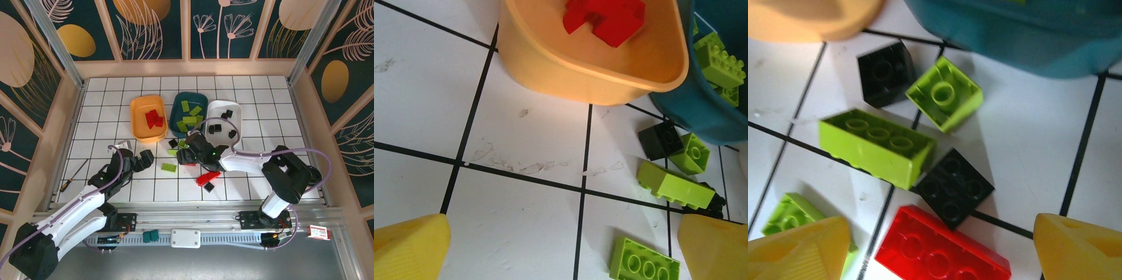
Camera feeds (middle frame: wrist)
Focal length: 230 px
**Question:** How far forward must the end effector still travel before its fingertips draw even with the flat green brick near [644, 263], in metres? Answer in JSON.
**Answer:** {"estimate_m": 0.05}

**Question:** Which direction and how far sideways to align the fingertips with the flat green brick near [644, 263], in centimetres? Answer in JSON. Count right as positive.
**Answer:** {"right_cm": 7}

